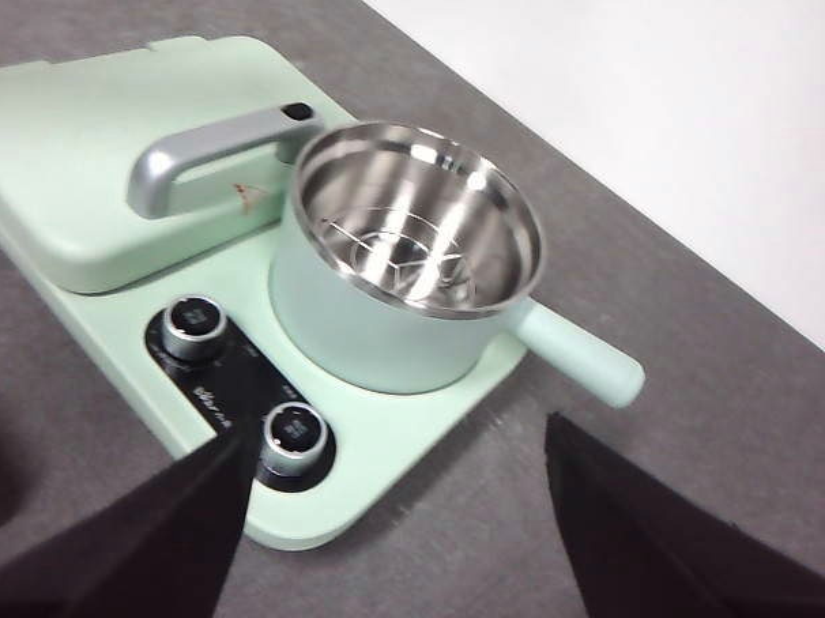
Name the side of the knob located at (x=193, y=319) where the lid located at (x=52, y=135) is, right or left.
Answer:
left
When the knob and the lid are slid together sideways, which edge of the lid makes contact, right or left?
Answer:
right
